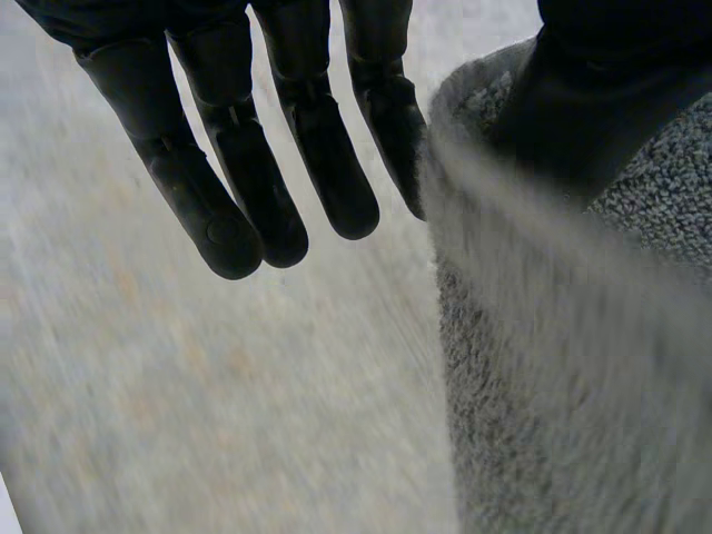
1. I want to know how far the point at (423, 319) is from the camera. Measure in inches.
About 28.1 inches
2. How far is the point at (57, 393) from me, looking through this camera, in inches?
About 23.3 inches
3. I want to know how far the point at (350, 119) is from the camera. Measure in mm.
About 798 millimetres
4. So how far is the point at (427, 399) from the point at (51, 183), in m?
About 0.675 metres
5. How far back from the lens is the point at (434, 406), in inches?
About 26.7 inches
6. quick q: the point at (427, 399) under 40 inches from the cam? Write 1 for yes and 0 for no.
1
